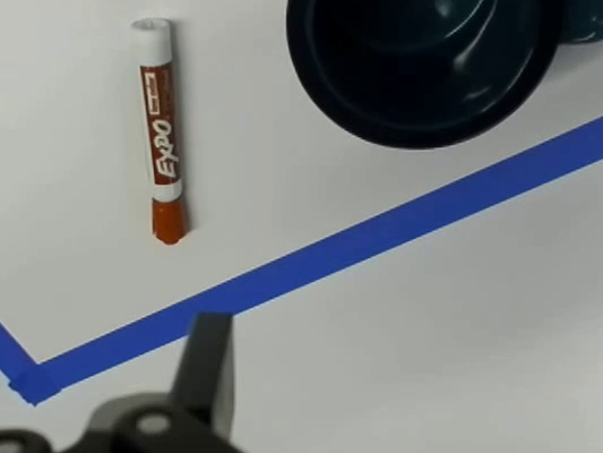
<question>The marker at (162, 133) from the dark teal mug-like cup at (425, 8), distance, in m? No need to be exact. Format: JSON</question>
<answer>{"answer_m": 0.14}</answer>
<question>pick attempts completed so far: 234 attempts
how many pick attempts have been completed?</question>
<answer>234 attempts</answer>
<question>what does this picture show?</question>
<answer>it shows a white surface seen from above with an expo marker, a dark teal cup and strips of blue tape, plus part of a dark gripper at the bottom edge.</answer>
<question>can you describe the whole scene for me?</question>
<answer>the camera looks down at a white surface with blue tape running across it and meeting another strip at a corner on the left. an expo marker with a reddish-brown label and cap lies above the tape, and a dark, glossy cup sits at the top right, partly cut off. part of a dark gripper pokes in at the bottom left.</answer>
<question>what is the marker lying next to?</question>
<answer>the marker is lying on the white surface to the left of the dark cup.</answer>
